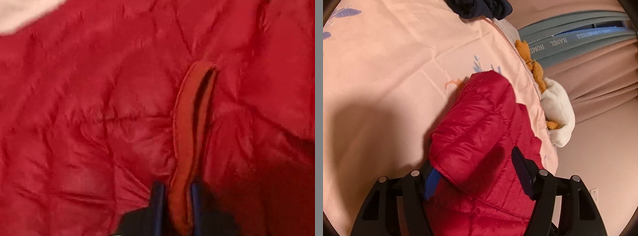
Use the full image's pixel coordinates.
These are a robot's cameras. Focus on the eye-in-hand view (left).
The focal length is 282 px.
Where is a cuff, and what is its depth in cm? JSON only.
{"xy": [192, 121], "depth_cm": 12.8}
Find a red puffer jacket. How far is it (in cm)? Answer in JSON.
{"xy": [85, 112], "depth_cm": 16.3}
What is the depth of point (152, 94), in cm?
15.0
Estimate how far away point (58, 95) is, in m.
0.186
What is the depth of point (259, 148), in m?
0.113
